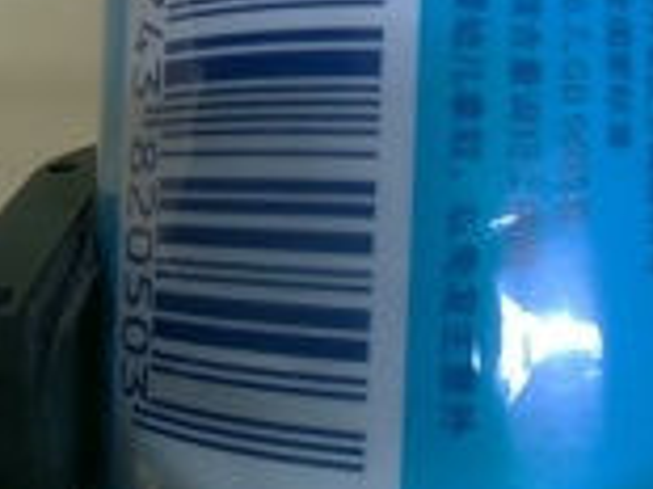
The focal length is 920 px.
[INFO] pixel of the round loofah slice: Not visible
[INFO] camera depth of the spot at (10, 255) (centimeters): 7.7
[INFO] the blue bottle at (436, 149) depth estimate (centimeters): 6.3
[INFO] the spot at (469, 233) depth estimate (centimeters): 6.3
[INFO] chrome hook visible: No
